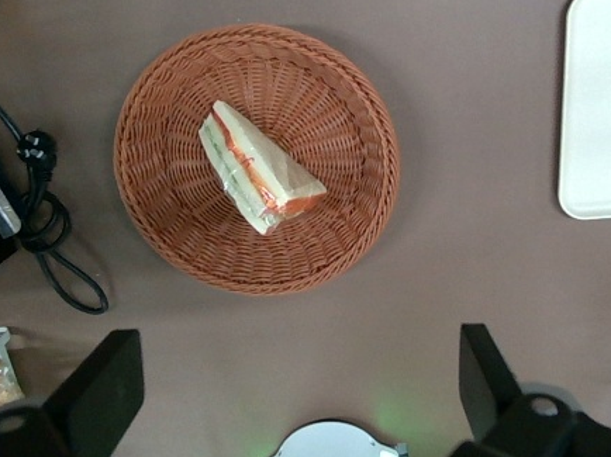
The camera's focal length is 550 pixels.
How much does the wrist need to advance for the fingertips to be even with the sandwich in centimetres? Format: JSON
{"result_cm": 35.4}
